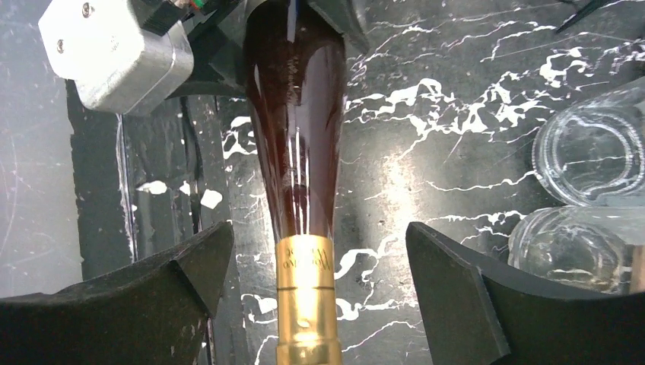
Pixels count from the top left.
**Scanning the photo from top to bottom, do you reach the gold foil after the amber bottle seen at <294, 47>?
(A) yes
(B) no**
A

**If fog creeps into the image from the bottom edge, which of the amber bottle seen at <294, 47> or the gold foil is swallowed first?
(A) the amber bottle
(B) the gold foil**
B

